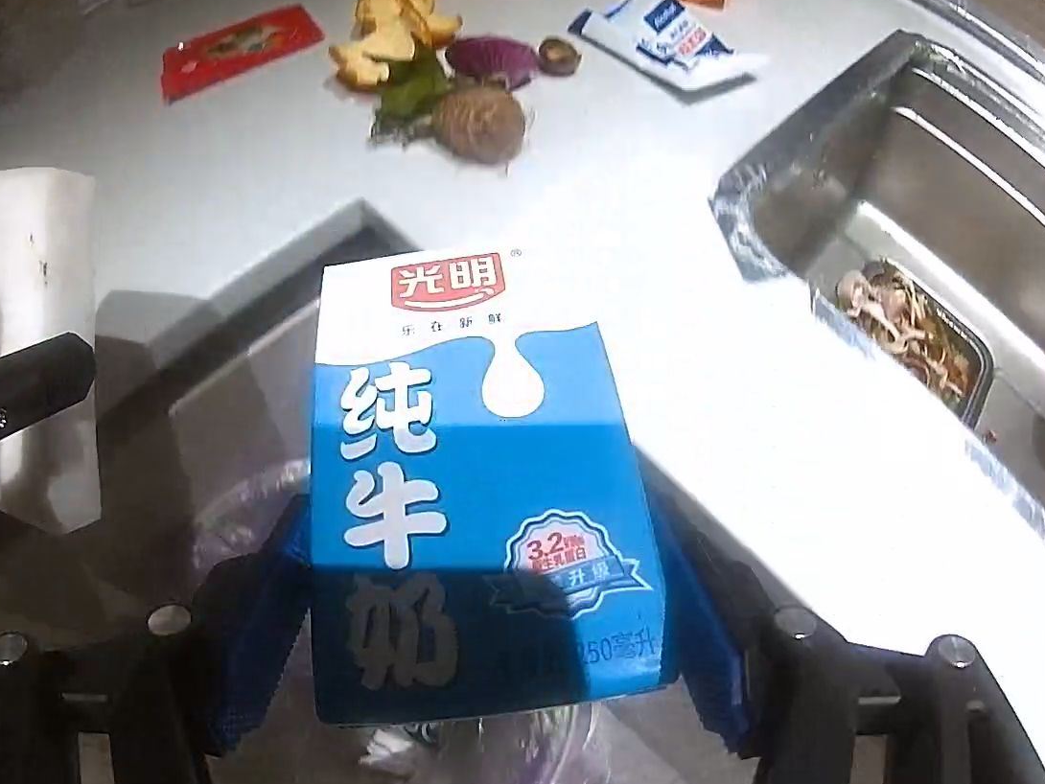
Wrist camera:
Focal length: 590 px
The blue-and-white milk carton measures 6 centimetres across.
